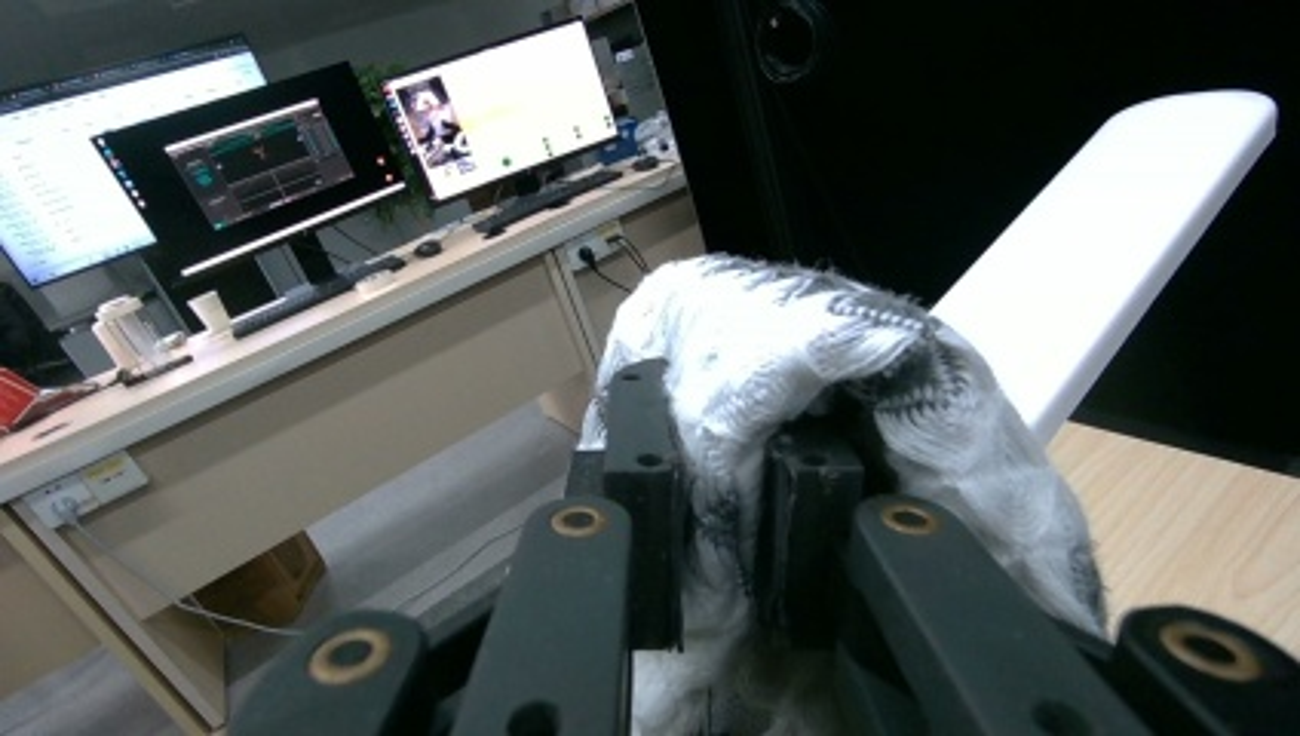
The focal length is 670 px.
Q: If you measured from the camera, would the cloth or the monitor at pixel (498, 111) be closer? Answer in a sentence.
A: The cloth is closest.
Q: how far is the cloth at pixel (746, 369) from the monitor at pixel (498, 111) in real life
Tell me briefly.
A: 78.7 inches
Q: What's the end-to-end length of the monitor at pixel (498, 111)? Tell me briefly.
A: Somewhere around 23.3 inches.
